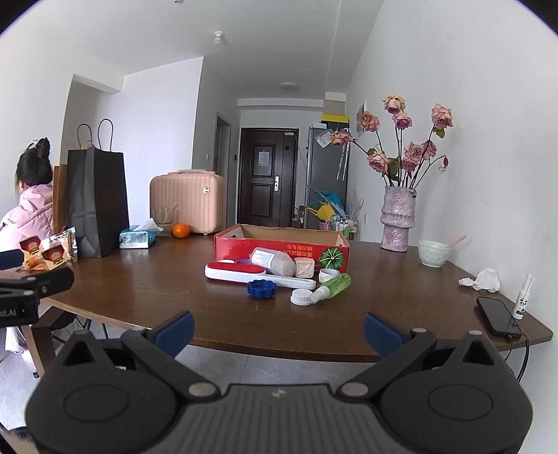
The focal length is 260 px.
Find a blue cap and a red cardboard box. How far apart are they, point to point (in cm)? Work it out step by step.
Blue cap: at (258, 289), depth ≈ 48.3 cm
Red cardboard box: at (235, 243), depth ≈ 62.7 cm
Difference across the image ≈ 11.3 cm
Depth difference = 62.7 − 48.3 = 14.4 cm
Distance = √(difference across the image² + depth difference²) = √(11.3² + 14.4²) = 18.3 cm
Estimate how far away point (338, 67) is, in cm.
269.2
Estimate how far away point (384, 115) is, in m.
1.653
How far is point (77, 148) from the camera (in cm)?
300.0
